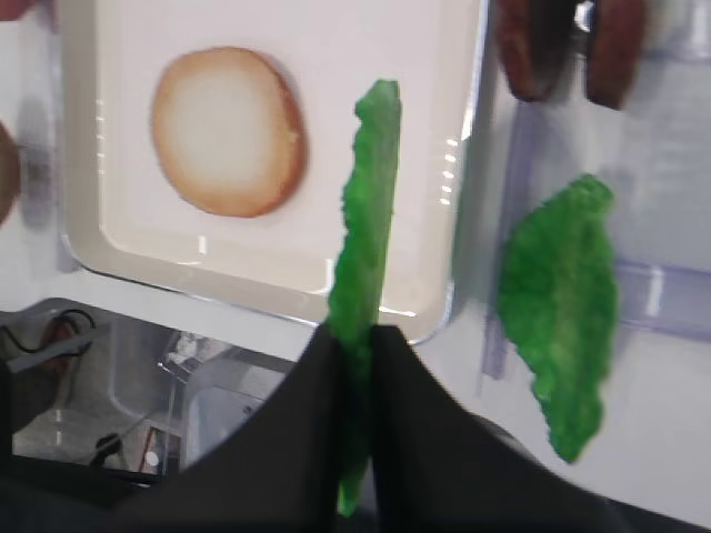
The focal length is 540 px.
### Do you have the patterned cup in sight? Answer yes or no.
No

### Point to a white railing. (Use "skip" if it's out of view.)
skip

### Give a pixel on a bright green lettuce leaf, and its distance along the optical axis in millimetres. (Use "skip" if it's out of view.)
<373, 211>, 108 mm

